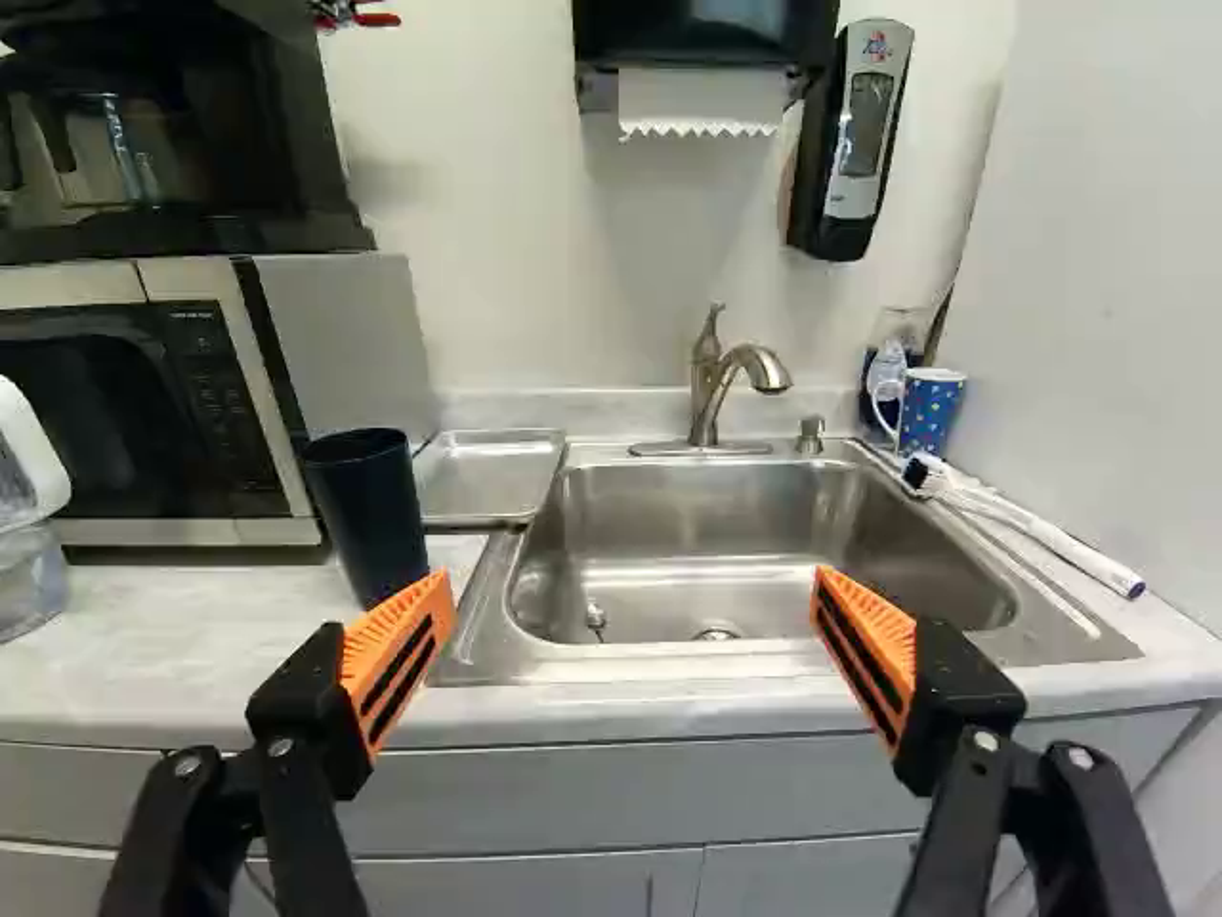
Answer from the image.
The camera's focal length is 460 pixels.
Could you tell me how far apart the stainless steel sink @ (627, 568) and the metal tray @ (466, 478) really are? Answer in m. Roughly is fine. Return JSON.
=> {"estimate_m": 0.31}
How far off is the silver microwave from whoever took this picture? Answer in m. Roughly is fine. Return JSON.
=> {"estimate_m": 0.43}
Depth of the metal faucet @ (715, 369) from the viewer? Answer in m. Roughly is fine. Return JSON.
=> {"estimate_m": 0.75}
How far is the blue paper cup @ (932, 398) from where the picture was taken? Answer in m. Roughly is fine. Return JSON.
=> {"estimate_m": 0.72}
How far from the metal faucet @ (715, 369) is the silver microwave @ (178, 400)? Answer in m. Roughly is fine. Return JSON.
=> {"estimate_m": 0.66}
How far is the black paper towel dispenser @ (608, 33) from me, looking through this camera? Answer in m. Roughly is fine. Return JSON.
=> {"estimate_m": 0.49}
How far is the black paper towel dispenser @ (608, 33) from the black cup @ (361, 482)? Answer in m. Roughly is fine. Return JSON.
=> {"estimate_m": 0.54}
